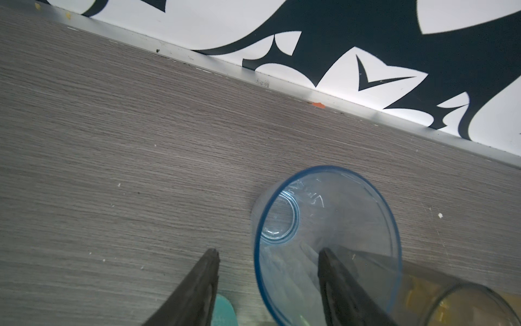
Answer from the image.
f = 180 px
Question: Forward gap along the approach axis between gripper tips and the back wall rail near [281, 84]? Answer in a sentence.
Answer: The gripper's remaining advance to be level with the back wall rail near [281, 84] is 23.9 cm.

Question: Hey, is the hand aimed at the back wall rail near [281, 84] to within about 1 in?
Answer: no

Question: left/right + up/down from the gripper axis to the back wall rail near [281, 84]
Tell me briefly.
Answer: It's 2.7 cm to the right and 5.4 cm up.

